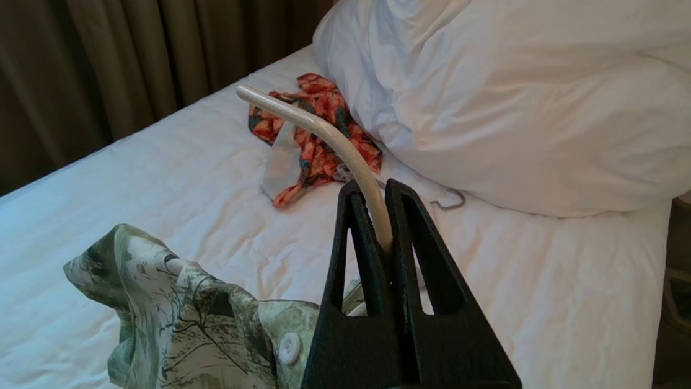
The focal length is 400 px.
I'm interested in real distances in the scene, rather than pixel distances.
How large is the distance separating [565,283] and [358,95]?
0.624 meters

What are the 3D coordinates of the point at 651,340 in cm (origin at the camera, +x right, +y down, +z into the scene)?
(55.5, 26.4, 69.8)

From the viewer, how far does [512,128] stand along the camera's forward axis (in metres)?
0.800

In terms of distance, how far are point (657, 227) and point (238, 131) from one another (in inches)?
40.61

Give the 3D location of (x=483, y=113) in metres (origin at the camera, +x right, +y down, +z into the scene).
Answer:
(0.279, -0.165, 0.810)

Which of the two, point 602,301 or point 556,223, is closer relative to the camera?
point 602,301

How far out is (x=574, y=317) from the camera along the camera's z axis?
695 millimetres

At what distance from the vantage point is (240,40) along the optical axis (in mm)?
1804

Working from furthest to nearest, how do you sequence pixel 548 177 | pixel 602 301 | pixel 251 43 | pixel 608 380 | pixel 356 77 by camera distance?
1. pixel 251 43
2. pixel 356 77
3. pixel 548 177
4. pixel 602 301
5. pixel 608 380

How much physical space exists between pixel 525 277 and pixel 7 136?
66.68 inches

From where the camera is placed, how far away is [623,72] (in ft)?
2.572

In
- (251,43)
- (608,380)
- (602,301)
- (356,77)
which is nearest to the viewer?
(608,380)

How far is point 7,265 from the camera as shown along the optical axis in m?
0.683

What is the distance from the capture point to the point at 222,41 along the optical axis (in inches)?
68.47

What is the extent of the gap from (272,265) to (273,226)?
0.317 feet

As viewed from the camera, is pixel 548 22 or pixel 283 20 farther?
pixel 283 20

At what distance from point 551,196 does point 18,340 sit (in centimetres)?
100.1

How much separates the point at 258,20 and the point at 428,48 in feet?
3.965

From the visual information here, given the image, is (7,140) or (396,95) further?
(7,140)

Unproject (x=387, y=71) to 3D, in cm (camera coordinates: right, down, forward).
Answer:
(9.4, -27.9, 91.6)

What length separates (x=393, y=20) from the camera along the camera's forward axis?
0.916 metres

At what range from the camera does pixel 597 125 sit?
0.787 metres

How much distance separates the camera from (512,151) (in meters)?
0.817
